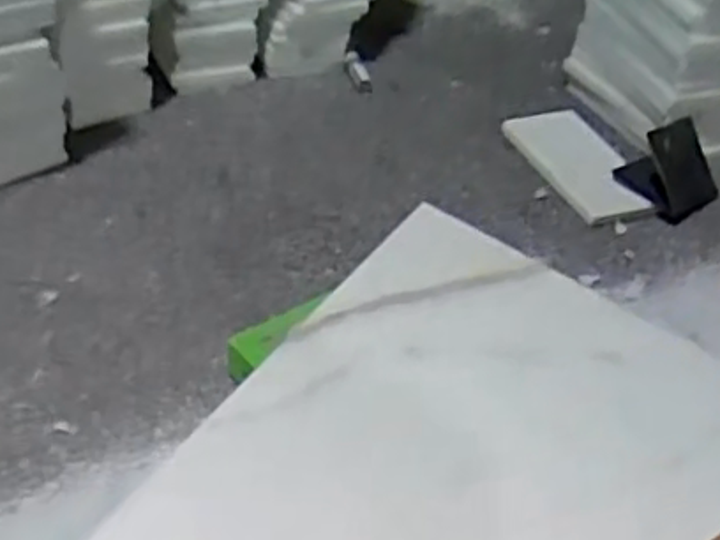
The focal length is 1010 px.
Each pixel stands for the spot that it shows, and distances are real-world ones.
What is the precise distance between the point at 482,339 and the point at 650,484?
5.66 inches

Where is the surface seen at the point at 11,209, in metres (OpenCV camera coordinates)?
(-0.273, -0.048, 0.789)

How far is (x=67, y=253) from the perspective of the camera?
29.53 inches

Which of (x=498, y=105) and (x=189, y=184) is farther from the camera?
(x=498, y=105)

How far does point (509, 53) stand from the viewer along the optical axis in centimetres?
110.8

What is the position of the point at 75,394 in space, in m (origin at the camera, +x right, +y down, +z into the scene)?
(-0.184, 0.080, 0.642)

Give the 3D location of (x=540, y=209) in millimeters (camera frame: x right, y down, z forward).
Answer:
(153, -51, 879)

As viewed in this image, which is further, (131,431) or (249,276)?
(249,276)

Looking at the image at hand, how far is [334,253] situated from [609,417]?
251mm

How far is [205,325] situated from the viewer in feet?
2.320

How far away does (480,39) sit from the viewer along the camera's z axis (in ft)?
3.696

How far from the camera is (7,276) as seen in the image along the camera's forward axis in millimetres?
725

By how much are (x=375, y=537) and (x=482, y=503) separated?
0.228 feet

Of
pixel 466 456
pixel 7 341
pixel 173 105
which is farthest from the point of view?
pixel 173 105

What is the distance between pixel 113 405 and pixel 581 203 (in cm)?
45.3

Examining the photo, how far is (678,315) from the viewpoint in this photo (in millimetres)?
776

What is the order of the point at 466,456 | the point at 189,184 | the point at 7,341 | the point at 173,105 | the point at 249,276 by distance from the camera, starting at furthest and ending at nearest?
the point at 173,105 → the point at 189,184 → the point at 249,276 → the point at 7,341 → the point at 466,456

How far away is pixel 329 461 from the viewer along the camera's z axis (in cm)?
57.5

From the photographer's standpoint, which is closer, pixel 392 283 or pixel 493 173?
pixel 392 283

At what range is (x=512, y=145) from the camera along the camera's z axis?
945 millimetres

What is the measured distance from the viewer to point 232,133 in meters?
0.910

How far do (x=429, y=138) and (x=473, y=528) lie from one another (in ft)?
1.490

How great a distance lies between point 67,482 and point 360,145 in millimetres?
438
